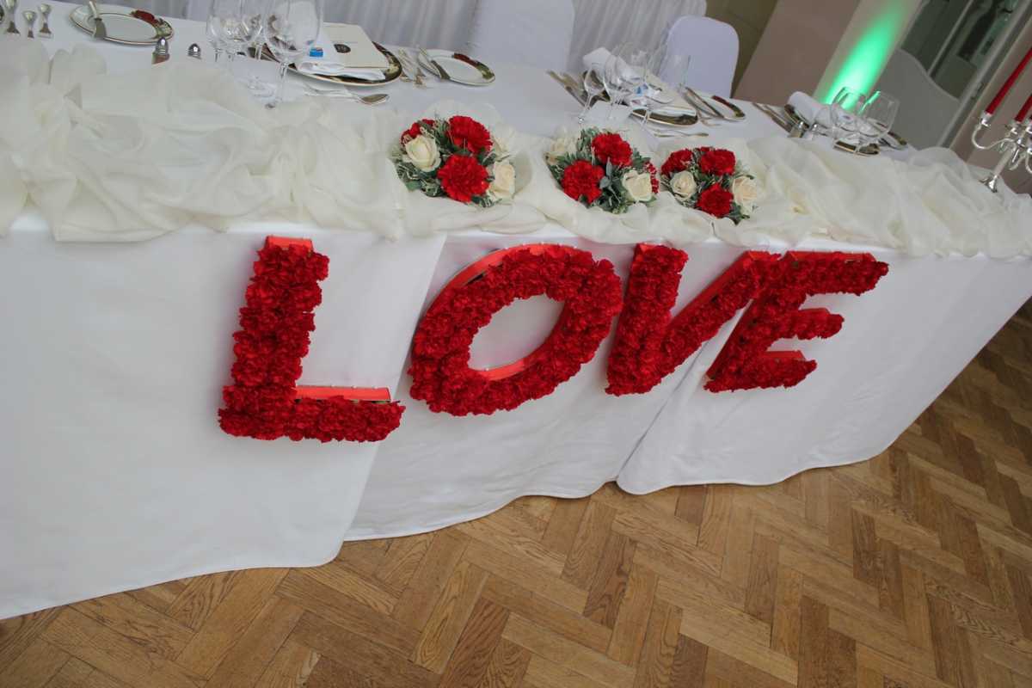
> Which is the longer object end to end, the spoon at (x=347, y=95) or the floral bouquet on table at (x=454, y=162)? Reply in plain English.
That would be the floral bouquet on table.
> What is the longest measurement of the love letter sign? A rough figure will do. Reply in plain English.
close to 1.2 m
> Guess how far the love letter sign is from the lens. A rough figure will do. Reply in plain English.
I'd say 2.0 m.
> Identify whichever of the floral bouquet on table at (x=454, y=162) and the spoon at (x=347, y=95) lies farther from the camera. Reply in plain English.
The spoon is further away.
